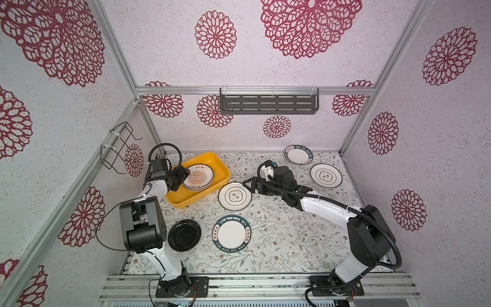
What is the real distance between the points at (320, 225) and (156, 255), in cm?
73.1
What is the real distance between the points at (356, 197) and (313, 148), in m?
0.41
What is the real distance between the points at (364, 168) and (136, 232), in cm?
116.1
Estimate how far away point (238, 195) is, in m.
1.03
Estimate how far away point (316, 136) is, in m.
1.21
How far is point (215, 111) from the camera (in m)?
1.07
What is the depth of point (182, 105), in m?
1.03
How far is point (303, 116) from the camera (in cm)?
110.6
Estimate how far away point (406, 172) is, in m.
0.81
